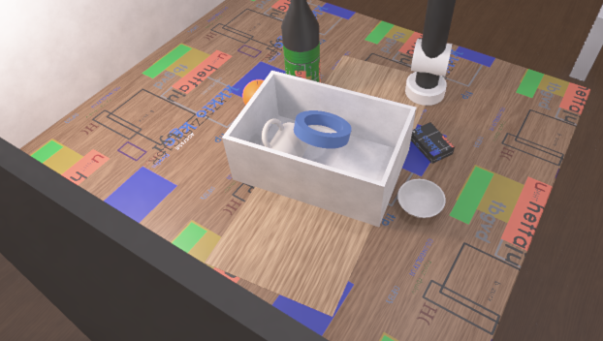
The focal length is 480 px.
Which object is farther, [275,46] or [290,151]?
[275,46]

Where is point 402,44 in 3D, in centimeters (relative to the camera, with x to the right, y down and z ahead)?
(25.8, -32.2, 120.6)

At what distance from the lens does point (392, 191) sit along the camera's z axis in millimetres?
902

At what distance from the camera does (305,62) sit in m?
0.979

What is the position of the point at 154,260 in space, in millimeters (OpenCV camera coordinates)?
(-102, 62, 344)

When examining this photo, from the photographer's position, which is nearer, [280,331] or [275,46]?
[280,331]

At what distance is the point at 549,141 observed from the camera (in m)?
0.973

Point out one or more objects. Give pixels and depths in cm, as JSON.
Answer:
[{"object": "box", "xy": [431, 142], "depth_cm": 95.5}, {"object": "bowl", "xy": [421, 198], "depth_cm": 89.6}, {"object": "bottle", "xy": [301, 32], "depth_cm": 92.6}]

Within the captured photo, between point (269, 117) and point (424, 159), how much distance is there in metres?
0.331

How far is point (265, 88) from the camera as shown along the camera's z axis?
0.950 metres

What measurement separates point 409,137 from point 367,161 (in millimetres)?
97

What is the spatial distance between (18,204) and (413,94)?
2.595 ft

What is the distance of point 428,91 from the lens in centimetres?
103.6

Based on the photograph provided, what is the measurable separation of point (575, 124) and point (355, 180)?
551 mm

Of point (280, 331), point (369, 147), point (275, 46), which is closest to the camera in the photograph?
point (280, 331)

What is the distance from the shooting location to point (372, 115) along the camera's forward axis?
0.938m

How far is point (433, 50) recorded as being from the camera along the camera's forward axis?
3.142ft

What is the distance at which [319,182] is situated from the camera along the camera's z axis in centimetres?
84.0
